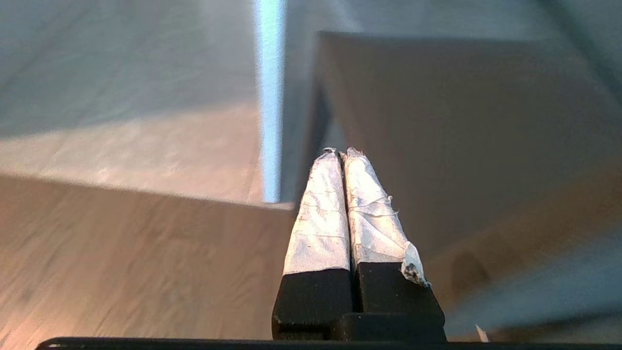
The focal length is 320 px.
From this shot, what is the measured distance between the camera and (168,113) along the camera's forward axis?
1.089 metres

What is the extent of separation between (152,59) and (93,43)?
27.0 centimetres

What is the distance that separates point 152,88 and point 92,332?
2.701 feet

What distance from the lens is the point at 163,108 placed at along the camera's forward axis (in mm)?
1102

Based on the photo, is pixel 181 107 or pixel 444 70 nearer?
pixel 444 70

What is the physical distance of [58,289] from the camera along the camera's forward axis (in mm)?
740

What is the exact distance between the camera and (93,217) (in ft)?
2.786

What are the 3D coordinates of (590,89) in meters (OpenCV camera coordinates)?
(0.383, -0.126, 0.425)

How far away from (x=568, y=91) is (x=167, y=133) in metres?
1.028

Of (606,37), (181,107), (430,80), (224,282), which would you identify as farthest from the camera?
(606,37)

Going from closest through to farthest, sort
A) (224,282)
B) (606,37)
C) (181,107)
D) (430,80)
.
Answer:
(430,80)
(224,282)
(181,107)
(606,37)

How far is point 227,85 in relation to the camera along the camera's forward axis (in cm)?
120.7

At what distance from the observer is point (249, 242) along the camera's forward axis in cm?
85.2

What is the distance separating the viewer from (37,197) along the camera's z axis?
86.6 centimetres

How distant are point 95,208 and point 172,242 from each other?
24.8 cm

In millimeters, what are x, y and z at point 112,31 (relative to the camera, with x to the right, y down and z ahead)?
(-851, -645, 1338)

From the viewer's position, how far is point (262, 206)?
918mm

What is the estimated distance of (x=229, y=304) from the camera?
0.758 m

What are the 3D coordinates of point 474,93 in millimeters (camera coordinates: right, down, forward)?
(209, -113, 401)

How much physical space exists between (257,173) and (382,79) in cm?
64.0

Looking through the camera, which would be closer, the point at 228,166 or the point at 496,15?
the point at 228,166

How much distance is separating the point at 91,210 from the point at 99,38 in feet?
2.809

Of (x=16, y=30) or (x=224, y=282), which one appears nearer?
(x=224, y=282)
